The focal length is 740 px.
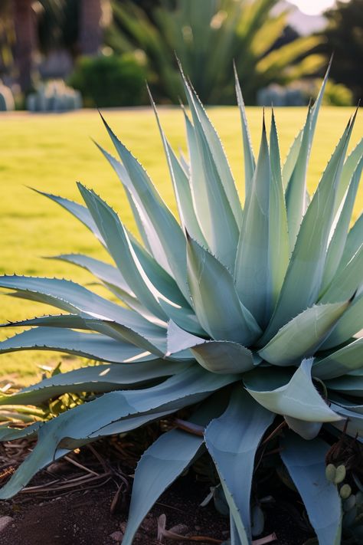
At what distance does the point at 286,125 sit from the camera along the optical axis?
959 cm

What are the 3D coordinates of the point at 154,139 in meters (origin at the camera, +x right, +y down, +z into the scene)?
(-0.31, -1.51, 8.45)

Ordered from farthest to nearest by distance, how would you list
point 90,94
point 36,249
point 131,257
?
point 90,94, point 36,249, point 131,257

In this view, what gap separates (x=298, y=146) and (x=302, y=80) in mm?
36734

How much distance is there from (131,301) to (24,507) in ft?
2.59

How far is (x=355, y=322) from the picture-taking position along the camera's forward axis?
2.05 metres

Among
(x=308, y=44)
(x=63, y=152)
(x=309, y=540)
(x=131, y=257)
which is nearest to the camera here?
(x=309, y=540)

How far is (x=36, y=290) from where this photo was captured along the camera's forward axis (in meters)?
2.29

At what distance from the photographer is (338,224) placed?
222 cm

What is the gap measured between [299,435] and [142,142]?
6.55 metres

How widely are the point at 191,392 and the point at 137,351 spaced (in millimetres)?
356

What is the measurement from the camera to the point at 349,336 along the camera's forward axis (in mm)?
2094

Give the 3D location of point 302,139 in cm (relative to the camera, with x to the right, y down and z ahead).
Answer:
(36, -40, 223)

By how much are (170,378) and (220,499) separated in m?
0.38

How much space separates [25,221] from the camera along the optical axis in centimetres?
568

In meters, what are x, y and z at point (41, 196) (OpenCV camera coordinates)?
(-1.21, -0.66, 6.43)

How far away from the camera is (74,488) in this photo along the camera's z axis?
84.4 inches

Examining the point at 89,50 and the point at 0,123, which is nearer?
the point at 0,123

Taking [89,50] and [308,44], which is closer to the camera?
[89,50]

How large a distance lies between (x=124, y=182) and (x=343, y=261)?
2.55 feet

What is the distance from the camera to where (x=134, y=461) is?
2.23 metres

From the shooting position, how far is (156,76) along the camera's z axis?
967 inches

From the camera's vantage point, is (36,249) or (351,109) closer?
(36,249)
